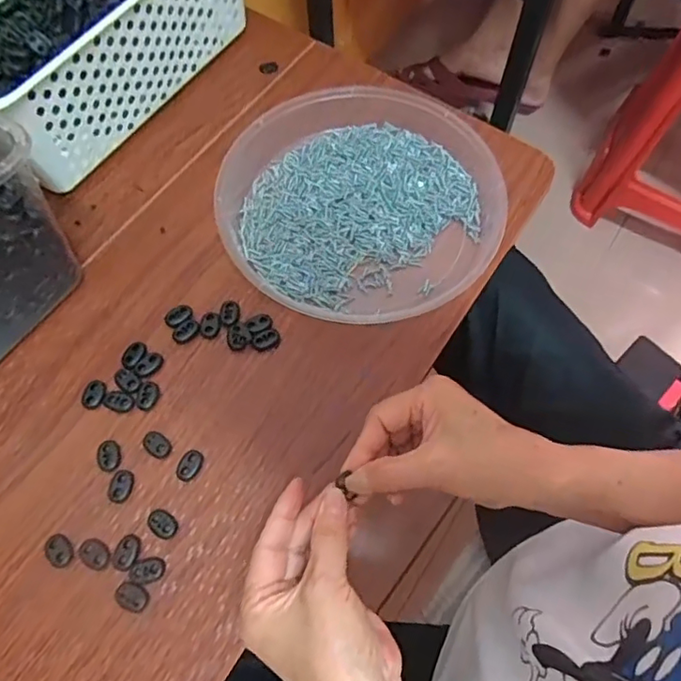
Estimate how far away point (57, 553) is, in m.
0.368
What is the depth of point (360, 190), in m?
0.462
